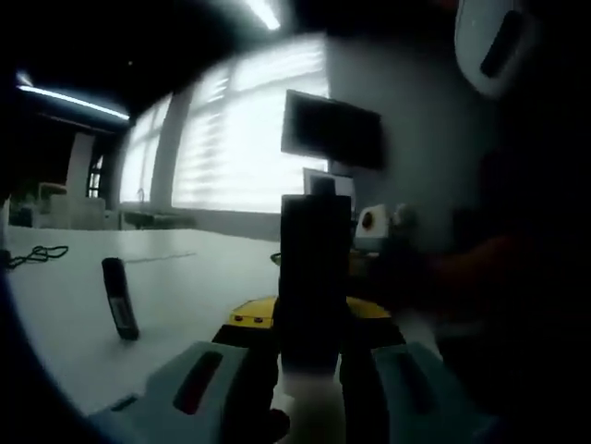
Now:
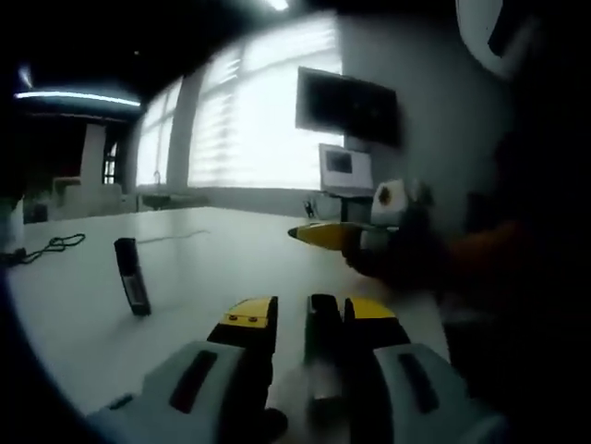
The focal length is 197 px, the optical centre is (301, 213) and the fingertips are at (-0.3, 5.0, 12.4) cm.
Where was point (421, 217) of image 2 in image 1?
[405, 242]
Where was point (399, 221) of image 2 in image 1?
[382, 246]
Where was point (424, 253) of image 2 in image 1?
[411, 275]
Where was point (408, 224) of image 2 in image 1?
[392, 247]
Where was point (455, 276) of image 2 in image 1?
[443, 293]
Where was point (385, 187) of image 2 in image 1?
[368, 212]
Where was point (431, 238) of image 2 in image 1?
[418, 258]
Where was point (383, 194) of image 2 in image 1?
[366, 219]
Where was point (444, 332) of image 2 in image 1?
[436, 344]
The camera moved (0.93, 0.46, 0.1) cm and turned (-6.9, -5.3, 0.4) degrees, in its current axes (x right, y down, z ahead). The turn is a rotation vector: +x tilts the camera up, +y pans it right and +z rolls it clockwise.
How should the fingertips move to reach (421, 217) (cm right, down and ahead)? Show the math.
In image 1: (405, 242)
Lens distortion: too large to triangulate
Estimated depth ≈ 22.3 cm
Right of the camera ≈ 15.7 cm
Down from the camera ≈ 0.5 cm
From the fingertips = (right, down, depth) − fingertips = (15.7, 0.5, 22.3) − (-0.3, 5.0, 12.4) = (16.0, -4.5, 9.9) cm
Between the fingers? no
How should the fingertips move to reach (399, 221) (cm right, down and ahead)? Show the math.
In image 1: (382, 246)
Lens distortion: small
Corrected for the turn = (382, 246) rotated by (6.9, 5.3, -0.4) degrees = (403, 222)
Shift in x = 403 − 399 = 4 px, too small to triangulate
Estimated depth ≈ 22.2 cm
Right of the camera ≈ 12.1 cm
Down from the camera ≈ 1.0 cm
From the fingertips = (right, down, depth) − fingertips = (12.1, 1.0, 22.2) − (-0.3, 5.0, 12.4) = (12.4, -4.0, 9.8) cm
Between the fingers? no
